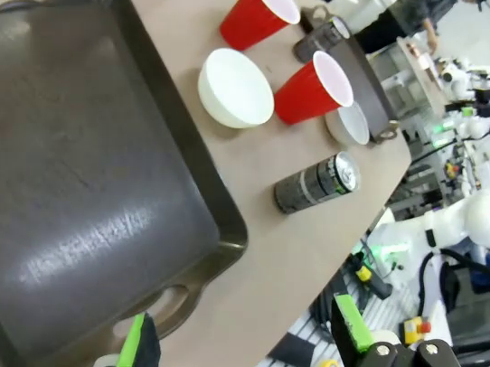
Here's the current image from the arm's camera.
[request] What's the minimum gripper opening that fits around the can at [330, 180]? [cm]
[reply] Approx. 4.7 cm
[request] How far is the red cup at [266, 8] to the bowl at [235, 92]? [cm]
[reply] Approx. 14.9 cm
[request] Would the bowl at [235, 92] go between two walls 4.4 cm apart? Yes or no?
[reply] No
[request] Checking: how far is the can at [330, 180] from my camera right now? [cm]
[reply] Approx. 38.0 cm
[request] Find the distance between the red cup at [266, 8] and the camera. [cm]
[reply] Approx. 42.5 cm
